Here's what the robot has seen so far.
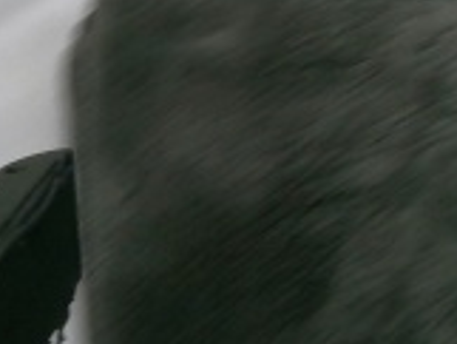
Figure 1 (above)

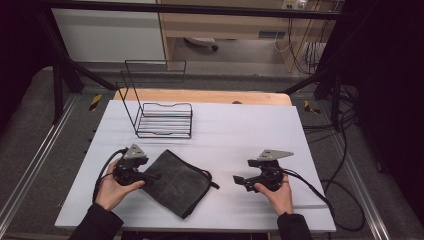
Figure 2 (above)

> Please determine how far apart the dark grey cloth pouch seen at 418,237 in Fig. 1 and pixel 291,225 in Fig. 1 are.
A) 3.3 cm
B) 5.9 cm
A
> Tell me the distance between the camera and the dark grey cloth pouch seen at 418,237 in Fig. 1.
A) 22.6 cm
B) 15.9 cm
B
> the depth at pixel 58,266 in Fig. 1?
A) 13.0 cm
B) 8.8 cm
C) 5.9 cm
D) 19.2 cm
B
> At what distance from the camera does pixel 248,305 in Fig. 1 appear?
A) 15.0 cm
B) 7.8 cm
A
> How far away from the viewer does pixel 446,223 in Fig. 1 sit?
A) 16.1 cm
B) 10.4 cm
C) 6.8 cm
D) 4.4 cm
A
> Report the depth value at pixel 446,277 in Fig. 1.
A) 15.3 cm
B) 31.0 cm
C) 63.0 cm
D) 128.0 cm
A
